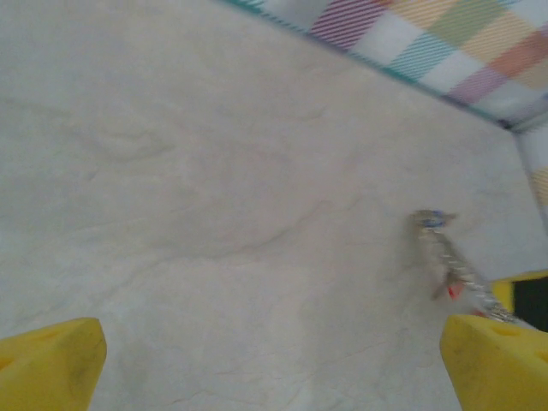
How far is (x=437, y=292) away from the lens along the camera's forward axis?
470 mm

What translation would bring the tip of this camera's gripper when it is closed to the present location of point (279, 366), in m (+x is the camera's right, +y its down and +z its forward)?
(0.009, 0.120, 0.232)

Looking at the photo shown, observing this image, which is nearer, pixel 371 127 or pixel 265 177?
pixel 265 177

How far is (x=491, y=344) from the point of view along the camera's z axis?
0.073m

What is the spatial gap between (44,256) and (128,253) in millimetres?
62

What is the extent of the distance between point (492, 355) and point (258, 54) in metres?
0.460

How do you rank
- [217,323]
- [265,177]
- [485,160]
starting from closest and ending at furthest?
[217,323]
[265,177]
[485,160]

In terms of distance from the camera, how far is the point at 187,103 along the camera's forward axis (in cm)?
37.7

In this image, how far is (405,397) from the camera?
1.255 feet

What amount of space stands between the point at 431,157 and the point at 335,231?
281 mm

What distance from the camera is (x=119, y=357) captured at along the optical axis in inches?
10.41

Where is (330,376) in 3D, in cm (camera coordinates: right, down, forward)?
(6.3, 17.6, 34.7)

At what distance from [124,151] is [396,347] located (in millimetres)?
375

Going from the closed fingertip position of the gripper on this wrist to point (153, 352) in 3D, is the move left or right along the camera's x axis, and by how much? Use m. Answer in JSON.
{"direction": "left", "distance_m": 0.097}

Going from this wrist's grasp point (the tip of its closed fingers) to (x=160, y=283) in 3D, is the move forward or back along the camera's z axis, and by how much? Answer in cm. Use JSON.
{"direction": "forward", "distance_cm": 20.6}

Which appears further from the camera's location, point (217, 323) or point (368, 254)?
point (368, 254)

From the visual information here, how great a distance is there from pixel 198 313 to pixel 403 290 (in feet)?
0.907

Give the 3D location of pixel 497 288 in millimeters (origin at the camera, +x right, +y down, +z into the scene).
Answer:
(258, 93, 376)

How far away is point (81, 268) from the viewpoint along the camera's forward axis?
273 mm

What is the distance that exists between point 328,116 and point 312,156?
8.2 cm

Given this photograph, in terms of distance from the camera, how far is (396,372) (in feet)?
1.277

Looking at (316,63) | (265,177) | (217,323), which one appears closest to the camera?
(217,323)

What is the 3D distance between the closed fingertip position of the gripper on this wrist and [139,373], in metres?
0.226

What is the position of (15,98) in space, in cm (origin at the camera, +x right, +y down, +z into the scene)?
(-22.3, -9.5, 29.2)

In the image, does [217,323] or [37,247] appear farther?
[217,323]

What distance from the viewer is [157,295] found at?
0.294m

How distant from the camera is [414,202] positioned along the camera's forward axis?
514 millimetres
